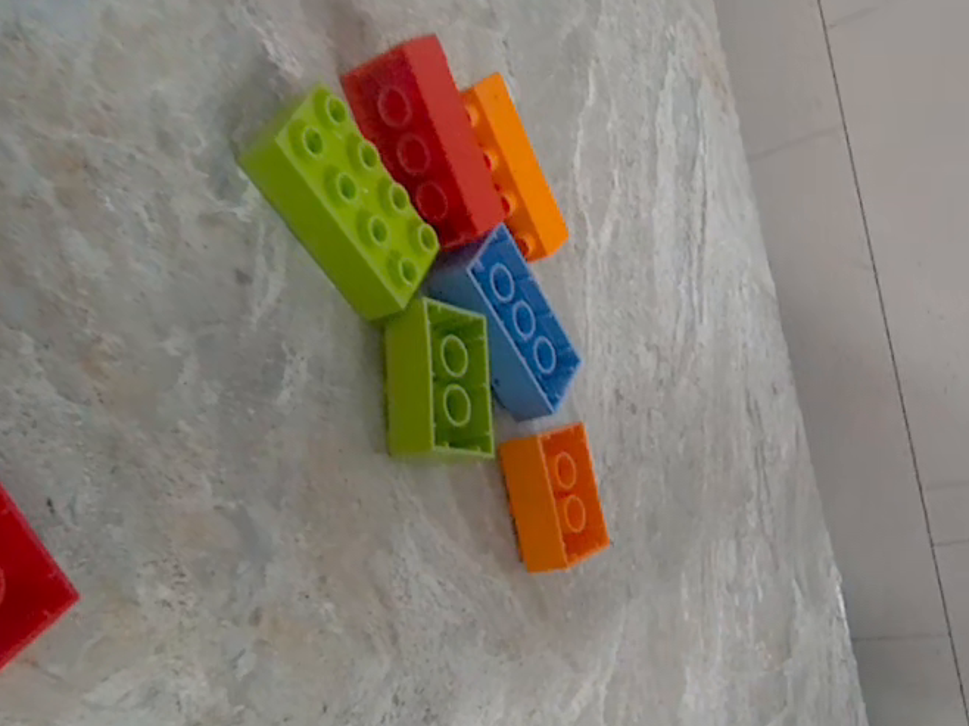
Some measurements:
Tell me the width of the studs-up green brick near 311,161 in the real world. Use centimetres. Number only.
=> 3.4
